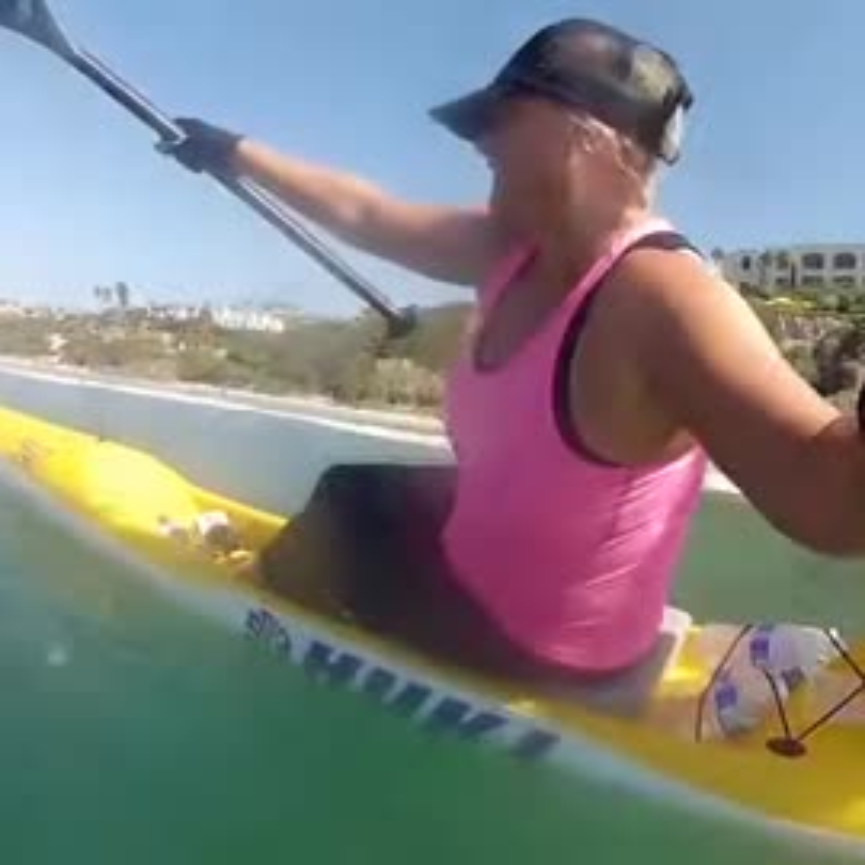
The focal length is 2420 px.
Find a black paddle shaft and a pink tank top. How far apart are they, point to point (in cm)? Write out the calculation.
Black paddle shaft: pixel (245, 190), depth ≈ 393.1 cm
Pink tank top: pixel (559, 498), depth ≈ 269.7 cm
Difference across the image ≈ 63.6 cm
Depth difference = 393.1 - 269.7 = 123.4 cm
Total distance = √(difference across the image² + depth difference²) = √(63.6² + 123.4²) = 138.8 cm
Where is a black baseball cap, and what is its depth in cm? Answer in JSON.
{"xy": [587, 84], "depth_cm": 256.2}
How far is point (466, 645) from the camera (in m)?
2.961
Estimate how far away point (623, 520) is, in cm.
272.4
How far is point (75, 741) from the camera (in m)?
2.611
